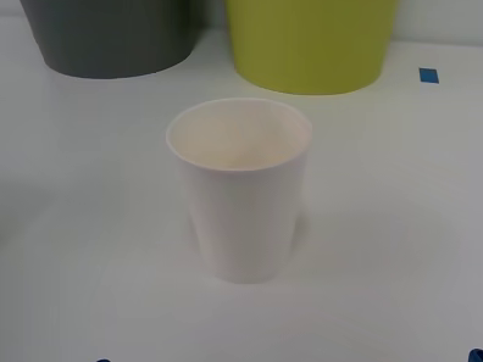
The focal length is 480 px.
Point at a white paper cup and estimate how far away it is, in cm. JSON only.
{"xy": [243, 178], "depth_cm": 20.9}
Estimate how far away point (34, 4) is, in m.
0.429
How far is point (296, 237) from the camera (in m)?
0.299
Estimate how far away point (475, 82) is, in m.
0.492
